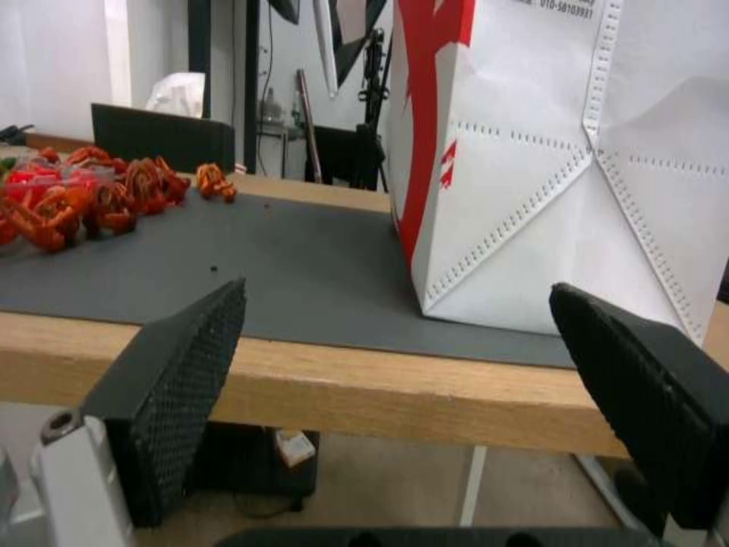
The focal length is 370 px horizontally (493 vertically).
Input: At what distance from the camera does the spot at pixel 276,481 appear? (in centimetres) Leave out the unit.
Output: 113.9
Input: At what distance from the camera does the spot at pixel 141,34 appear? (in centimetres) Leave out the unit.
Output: 81.6
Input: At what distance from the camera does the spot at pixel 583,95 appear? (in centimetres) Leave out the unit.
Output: 22.6
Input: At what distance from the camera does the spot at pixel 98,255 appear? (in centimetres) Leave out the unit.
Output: 28.7
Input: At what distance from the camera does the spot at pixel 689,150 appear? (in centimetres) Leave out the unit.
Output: 22.9
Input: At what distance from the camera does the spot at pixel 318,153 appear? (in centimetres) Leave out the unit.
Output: 294.3
